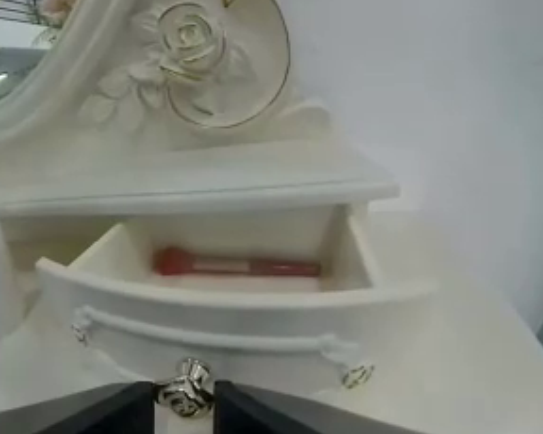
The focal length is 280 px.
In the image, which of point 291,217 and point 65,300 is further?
point 291,217

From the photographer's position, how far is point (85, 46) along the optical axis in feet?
0.680

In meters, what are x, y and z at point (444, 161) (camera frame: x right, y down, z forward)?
(0.179, -0.058, 0.292)

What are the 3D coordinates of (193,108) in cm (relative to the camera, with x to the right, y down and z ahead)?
(-6.8, -10.2, 25.1)

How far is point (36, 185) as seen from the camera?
20.0 cm

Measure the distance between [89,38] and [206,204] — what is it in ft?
0.693

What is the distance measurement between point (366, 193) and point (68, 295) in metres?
0.160

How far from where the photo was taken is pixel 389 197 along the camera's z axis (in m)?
0.165

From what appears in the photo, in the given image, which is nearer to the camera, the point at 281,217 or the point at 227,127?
the point at 281,217

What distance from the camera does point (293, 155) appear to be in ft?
0.734

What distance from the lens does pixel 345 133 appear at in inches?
10.81

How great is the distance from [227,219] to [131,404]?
0.413ft

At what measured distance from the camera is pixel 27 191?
7.35 inches

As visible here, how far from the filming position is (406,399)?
0.463 ft

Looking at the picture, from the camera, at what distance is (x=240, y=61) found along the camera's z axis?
235 mm

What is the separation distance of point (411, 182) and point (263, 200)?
21.6 centimetres

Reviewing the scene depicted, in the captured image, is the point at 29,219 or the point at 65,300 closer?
the point at 65,300
